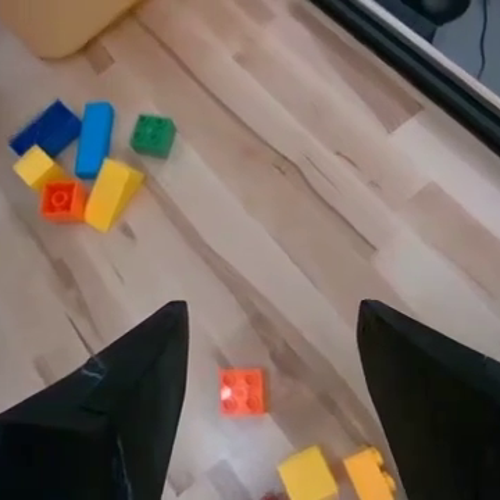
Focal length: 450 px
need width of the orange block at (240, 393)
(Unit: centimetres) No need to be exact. 3 centimetres
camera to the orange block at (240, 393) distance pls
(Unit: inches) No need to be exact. 13 inches
